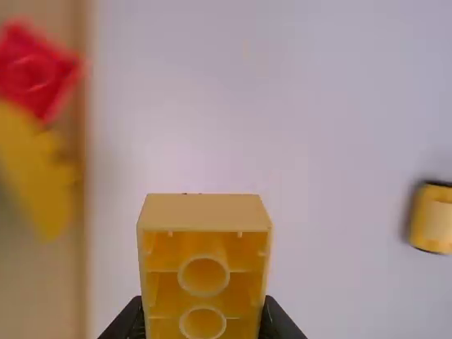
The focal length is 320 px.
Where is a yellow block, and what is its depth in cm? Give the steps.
Position in the image: (203, 297)
Endpoints: (140, 280), (266, 281)
Span in pixels = √((266 - 140)² + (281 - 280)²) = 126 px
True span ≈ 3.2 cm
Distance = focal length × true span / span in pixels = 320 × 3.2 / 126 = 8.1 cm
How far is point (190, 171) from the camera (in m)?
0.201
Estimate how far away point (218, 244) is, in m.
0.078
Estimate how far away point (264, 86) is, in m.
0.208
